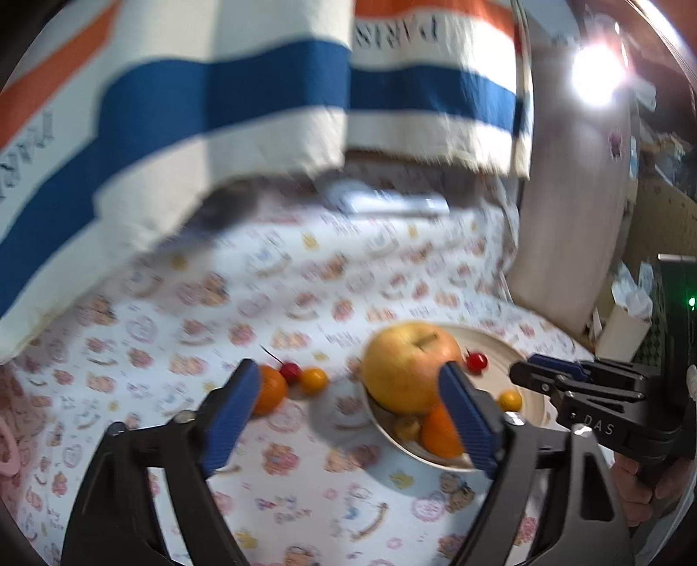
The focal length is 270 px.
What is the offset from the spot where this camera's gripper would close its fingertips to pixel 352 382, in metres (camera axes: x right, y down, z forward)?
(0.006, 0.062, 0.141)

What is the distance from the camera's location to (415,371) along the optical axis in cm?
18.9

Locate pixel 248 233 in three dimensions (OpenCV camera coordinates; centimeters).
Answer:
(-9.8, -5.6, 24.9)

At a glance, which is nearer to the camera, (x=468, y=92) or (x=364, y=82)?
(x=468, y=92)

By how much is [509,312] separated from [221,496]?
0.503 m

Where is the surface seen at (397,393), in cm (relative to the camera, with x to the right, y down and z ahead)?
(4.0, 8.0, 19.5)

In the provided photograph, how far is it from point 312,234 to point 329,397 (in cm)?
16.7

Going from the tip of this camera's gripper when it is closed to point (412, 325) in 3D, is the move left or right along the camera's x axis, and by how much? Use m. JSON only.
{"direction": "right", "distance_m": 0.059}

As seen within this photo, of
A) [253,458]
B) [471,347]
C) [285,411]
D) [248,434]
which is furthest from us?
[471,347]

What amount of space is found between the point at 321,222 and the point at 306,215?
22 mm

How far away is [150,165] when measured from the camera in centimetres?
10.7

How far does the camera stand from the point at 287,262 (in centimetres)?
26.6

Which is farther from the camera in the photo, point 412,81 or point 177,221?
point 412,81

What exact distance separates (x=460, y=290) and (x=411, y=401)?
0.960ft

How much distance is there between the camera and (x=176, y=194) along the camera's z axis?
133 millimetres

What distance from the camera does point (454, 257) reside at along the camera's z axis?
39.5cm

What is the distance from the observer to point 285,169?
0.600 feet

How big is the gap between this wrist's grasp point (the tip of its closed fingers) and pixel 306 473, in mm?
128

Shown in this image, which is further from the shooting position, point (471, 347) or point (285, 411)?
point (471, 347)

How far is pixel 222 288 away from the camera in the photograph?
246 mm

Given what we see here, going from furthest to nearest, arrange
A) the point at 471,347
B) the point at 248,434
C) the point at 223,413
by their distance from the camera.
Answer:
the point at 471,347
the point at 248,434
the point at 223,413

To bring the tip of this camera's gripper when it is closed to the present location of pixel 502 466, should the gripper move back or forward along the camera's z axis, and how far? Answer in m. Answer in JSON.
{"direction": "back", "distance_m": 0.081}

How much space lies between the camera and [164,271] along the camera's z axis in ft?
0.692

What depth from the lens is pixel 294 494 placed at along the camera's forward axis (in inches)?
6.33

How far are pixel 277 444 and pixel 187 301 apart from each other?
0.531 ft

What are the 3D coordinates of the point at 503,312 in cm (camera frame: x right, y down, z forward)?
(29.1, 4.1, 43.5)
